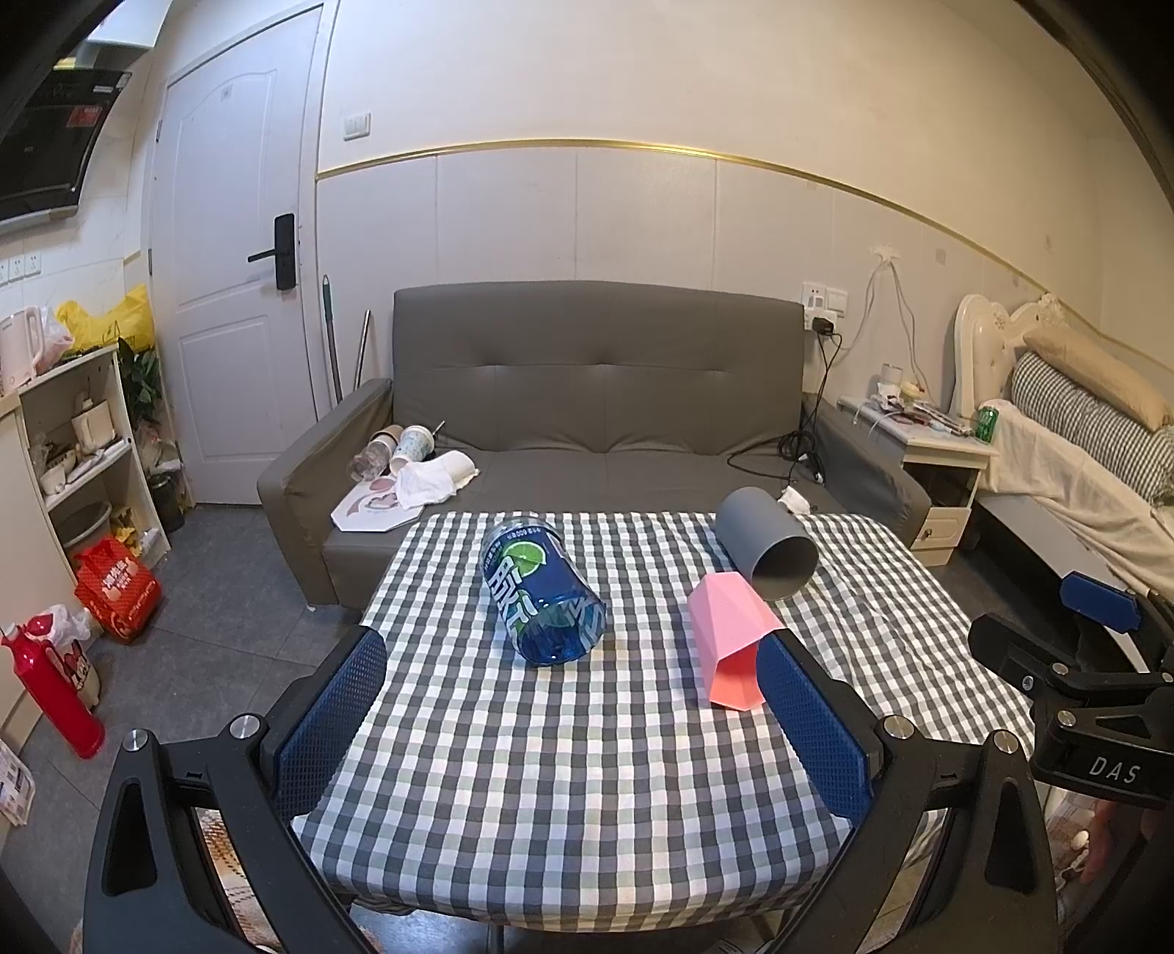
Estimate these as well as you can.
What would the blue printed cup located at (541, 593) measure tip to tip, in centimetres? 12.0 centimetres.
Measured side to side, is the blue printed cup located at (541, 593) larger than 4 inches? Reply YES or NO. NO.
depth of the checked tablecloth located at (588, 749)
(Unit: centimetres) 25.2 centimetres.
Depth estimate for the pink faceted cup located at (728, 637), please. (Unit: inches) 10.8 inches.
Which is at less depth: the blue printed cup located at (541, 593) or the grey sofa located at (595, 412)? The blue printed cup.
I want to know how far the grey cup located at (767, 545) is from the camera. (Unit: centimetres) 35.1 centimetres.
